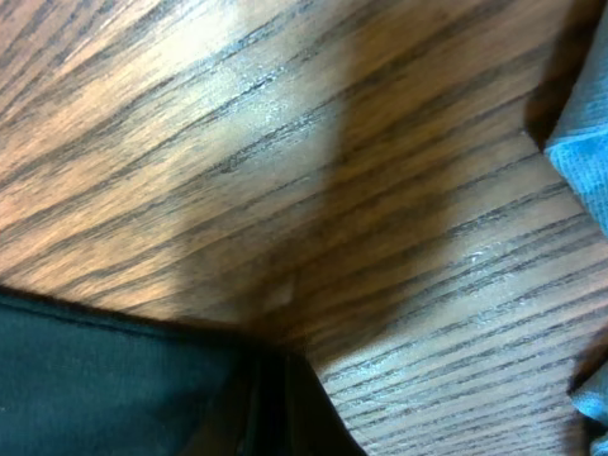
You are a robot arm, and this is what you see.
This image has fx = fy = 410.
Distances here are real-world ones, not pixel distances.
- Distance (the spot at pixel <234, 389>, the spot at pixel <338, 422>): 2.0 centimetres
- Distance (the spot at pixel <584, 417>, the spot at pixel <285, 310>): 7.0 centimetres
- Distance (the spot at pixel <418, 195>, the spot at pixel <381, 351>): 3.7 centimetres
